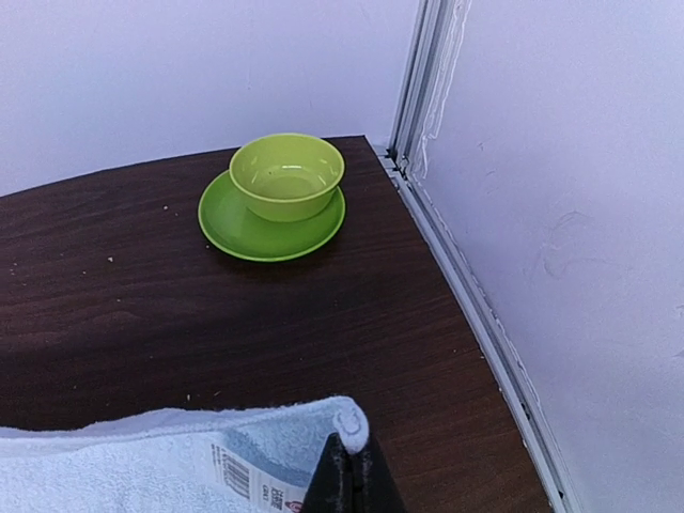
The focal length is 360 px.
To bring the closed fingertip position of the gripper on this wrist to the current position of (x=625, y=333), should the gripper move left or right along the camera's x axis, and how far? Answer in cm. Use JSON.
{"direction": "right", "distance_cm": 21.2}

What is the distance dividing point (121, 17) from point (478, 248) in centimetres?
47.5

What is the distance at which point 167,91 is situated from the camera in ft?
1.173

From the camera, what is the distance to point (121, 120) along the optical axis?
1.184 feet

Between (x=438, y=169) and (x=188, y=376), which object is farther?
(x=438, y=169)

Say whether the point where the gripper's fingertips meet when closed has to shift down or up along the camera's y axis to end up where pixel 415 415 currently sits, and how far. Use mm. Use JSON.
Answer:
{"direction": "down", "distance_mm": 70}

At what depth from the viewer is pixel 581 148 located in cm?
23.7

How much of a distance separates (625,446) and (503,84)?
1.142 ft

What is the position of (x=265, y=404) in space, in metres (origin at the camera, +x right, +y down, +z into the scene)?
(-0.062, 0.114, 0.254)

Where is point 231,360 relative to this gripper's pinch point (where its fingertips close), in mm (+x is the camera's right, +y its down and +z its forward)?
(-94, 31, 180)

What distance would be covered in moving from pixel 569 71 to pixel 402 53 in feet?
0.772

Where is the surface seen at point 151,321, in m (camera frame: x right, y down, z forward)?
(-0.171, 0.059, 0.282)

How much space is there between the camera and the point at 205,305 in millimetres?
300

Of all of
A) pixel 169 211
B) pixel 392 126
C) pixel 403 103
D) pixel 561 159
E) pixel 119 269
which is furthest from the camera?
pixel 392 126

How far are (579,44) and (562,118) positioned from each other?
2.56 inches

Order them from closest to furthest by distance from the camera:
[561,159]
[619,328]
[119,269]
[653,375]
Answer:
1. [653,375]
2. [619,328]
3. [561,159]
4. [119,269]

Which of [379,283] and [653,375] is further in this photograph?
[379,283]

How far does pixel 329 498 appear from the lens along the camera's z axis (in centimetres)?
6.1

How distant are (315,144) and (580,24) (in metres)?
0.286

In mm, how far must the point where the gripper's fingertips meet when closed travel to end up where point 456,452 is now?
197

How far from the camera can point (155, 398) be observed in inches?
9.48

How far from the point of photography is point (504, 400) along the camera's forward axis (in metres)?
0.272

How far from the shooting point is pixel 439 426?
255mm

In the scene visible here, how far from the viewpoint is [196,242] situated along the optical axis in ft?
1.126

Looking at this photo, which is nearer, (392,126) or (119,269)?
(119,269)

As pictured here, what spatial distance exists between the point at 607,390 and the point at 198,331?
0.349 metres

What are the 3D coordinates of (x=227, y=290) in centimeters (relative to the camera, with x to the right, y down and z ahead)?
(-10.8, 3.2, 31.3)
